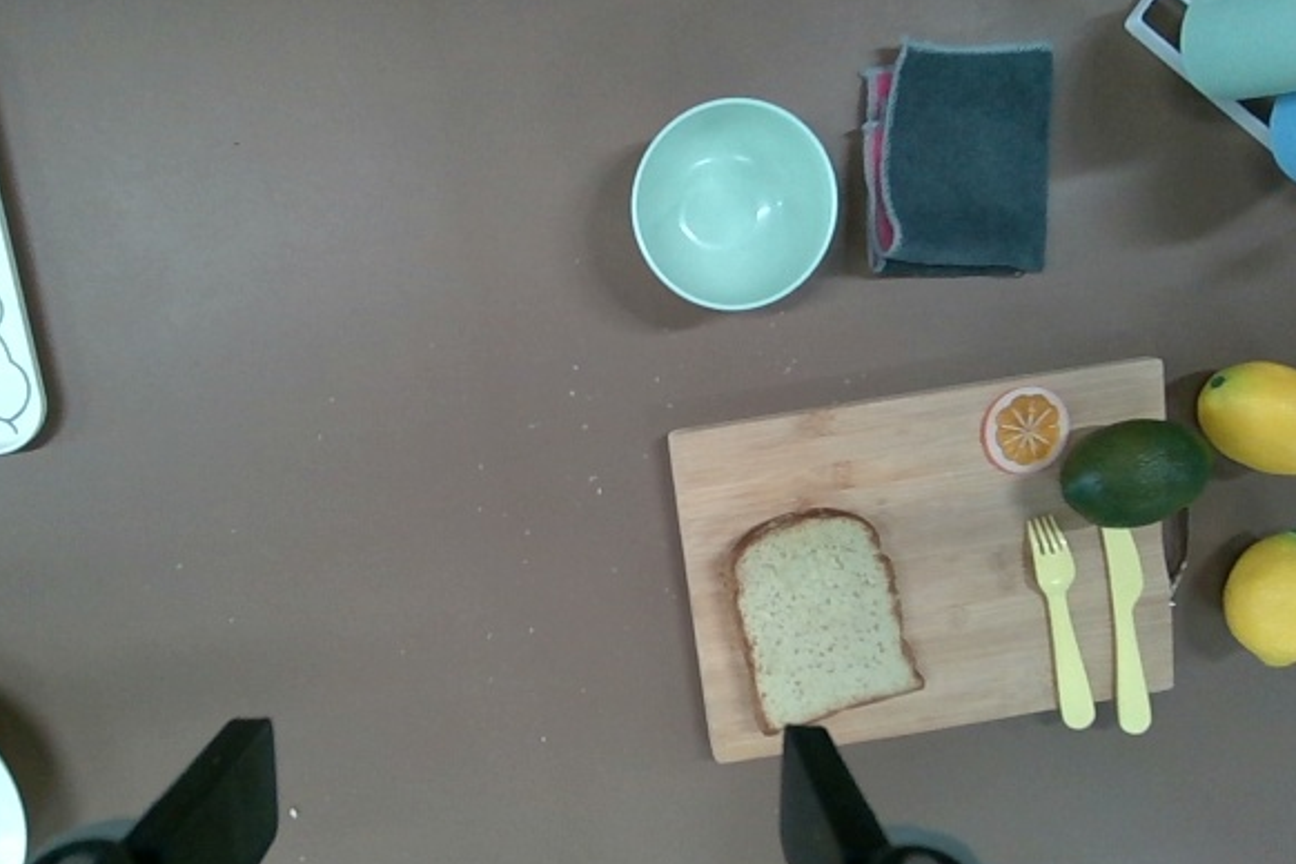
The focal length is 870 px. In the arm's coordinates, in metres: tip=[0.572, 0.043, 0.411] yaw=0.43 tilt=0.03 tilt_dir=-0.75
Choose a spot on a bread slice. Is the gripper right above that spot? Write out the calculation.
Bread slice: at (807, 573)
Where the gripper would land: (563, 432)
Error right in the picture ≈ 0.157 m
Error up in the picture ≈ -0.090 m
Picture right, in the arm's axes = (cos(yaw), sin(yaw)) = (cos(0.43), sin(0.43)) = (0.909, 0.417)
Picture up, in the arm's axes = (-sin(yaw), cos(yaw)) = (-0.417, 0.909)
Move = error right * picture right + error up * picture up = 0.157 * (0.909, 0.417) + (-0.090) * (-0.417, 0.909) = (0.180, -0.016) m
New position = tip + move = (0.572, 0.043) + (0.180, -0.016) = (0.752, 0.027) m
Length of the move = sqrt(0.180^2 + (-0.016)^2) = 0.181 m
Lined up (within 0.02 m)? 0.181 >= 0.02, so no
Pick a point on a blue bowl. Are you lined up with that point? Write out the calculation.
Blue bowl: at (733, 188)
Where the gripper would land: (563, 432)
Error right in the picture ≈ 0.108 m
Error up in the picture ≈ 0.154 m
Picture right, in the arm's axes = (cos(yaw), sin(yaw)) = (cos(0.43), sin(0.43)) = (0.909, 0.417)
Picture up, in the arm's axes = (-sin(yaw), cos(yaw)) = (-0.417, 0.909)
Move = error right * picture right + error up * picture up = 0.108 * (0.909, 0.417) + 0.154 * (-0.417, 0.909) = (0.034, 0.185) m
New position = tip + move = (0.572, 0.043) + (0.034, 0.185) = (0.606, 0.228) m
Length of the move = sqrt(0.034^2 + 0.185^2) = 0.188 m
Lined up (within 0.02 m)? 0.188 >= 0.02, so no
